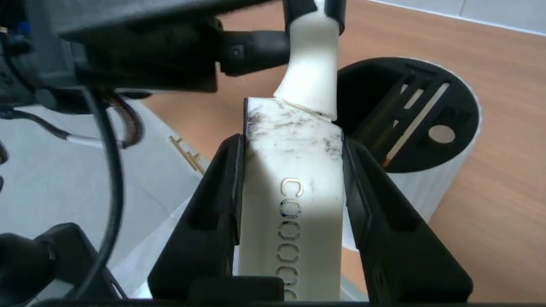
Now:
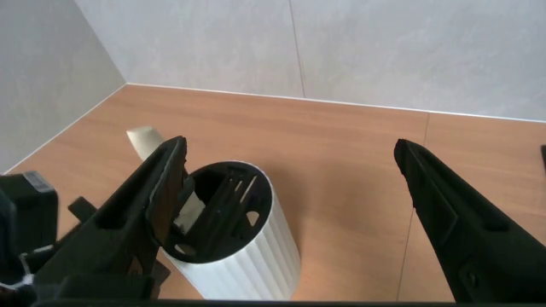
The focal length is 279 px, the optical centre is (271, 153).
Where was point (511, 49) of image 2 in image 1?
out of view
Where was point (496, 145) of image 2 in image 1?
out of view
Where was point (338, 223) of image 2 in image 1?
[484, 174]
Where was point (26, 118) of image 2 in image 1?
out of view
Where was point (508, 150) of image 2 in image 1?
out of view
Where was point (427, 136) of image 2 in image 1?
out of view
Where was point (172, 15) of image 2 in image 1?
out of view
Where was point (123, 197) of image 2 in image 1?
on the gripper
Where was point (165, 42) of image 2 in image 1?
out of view
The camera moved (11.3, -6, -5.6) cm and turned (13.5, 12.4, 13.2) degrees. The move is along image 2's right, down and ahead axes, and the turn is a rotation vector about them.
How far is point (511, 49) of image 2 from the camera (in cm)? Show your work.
In image 1: out of view, so can't triangulate
Estimated depth ≈ 50.3 cm
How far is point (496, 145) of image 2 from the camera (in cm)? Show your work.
In image 1: out of view, so can't triangulate
Estimated depth ≈ 58.1 cm
